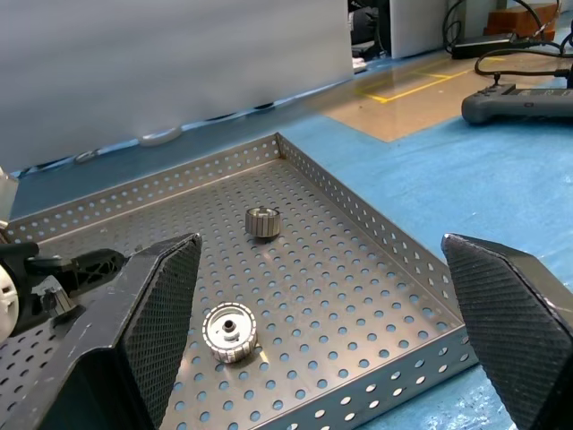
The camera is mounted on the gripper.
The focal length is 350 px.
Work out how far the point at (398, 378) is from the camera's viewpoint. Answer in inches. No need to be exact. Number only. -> 7
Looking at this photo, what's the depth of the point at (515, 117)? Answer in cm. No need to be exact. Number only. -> 48
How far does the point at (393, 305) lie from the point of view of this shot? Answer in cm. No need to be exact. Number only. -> 26
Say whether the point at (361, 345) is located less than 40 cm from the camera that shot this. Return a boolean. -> True
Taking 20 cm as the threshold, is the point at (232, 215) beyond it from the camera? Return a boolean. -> True
